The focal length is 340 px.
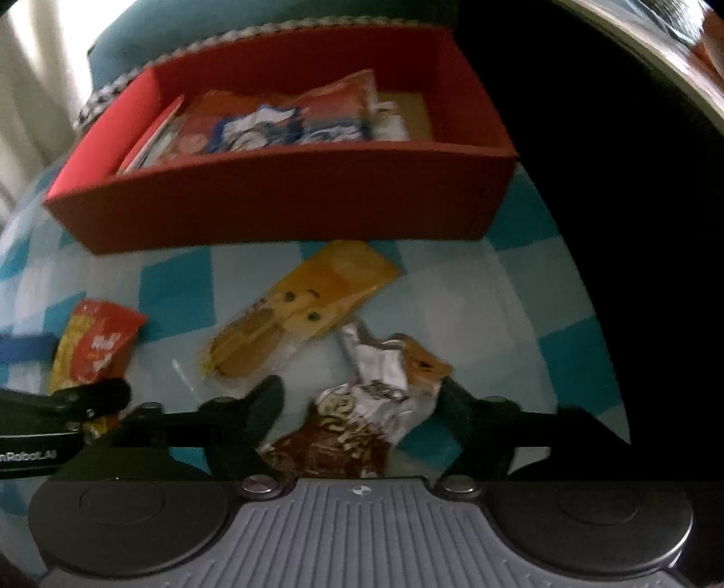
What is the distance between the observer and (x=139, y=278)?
0.19 m

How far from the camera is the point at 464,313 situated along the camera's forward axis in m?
0.17

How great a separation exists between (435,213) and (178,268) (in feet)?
0.52

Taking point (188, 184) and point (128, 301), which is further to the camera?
point (128, 301)

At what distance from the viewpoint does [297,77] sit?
0.25 meters

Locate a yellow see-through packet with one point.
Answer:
(308, 308)

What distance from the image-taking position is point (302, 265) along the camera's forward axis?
0.18 m

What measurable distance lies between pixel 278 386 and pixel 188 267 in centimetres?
11.4

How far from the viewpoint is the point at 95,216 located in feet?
0.52

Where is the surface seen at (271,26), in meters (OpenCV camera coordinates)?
(-0.080, -0.245, 0.213)

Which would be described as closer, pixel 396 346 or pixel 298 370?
pixel 396 346

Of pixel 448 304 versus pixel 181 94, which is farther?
pixel 181 94

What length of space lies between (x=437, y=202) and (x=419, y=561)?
0.15m

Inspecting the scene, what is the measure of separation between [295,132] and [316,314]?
11.3 cm

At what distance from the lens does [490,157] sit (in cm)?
13.1

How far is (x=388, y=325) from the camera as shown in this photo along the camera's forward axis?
172mm

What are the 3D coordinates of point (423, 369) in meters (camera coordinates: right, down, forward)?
(0.025, 0.026, 0.134)

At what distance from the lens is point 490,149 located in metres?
0.13
